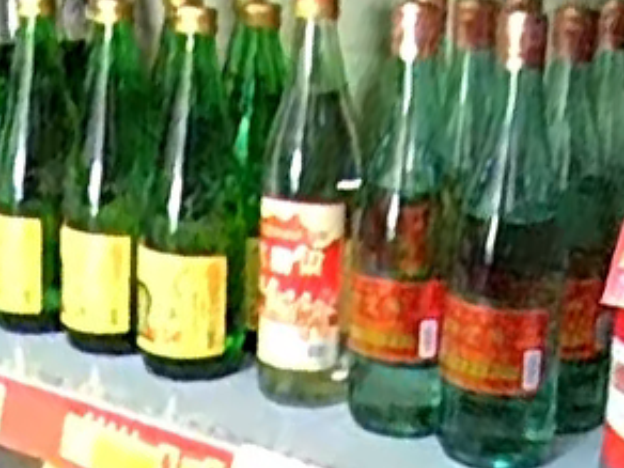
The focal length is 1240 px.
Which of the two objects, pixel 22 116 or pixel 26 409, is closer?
pixel 26 409

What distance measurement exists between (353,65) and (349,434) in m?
0.40

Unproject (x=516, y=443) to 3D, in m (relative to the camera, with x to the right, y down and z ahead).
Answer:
(0.126, 0.129, 0.770)

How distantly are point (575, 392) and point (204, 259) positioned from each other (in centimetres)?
25.4

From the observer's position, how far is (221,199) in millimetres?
858

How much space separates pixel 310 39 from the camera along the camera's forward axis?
783 millimetres

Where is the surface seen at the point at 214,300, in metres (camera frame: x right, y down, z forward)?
(-0.065, 0.044, 0.836)

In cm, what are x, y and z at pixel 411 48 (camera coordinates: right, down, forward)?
(5.9, -11.0, 73.4)

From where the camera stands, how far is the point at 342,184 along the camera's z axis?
838 mm

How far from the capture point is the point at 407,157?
763 mm

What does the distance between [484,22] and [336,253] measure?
176mm

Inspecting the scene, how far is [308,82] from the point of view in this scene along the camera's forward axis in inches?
31.04

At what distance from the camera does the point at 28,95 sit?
3.047 ft

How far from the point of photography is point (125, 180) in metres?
0.89

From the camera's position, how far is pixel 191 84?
0.83m

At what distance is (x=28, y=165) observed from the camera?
0.92 metres

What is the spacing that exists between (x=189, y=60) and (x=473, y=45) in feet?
0.62

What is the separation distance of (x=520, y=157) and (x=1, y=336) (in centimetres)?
43.5

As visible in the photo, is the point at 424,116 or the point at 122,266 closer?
the point at 424,116

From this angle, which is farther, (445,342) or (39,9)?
(39,9)

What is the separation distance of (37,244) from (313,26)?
0.915 feet
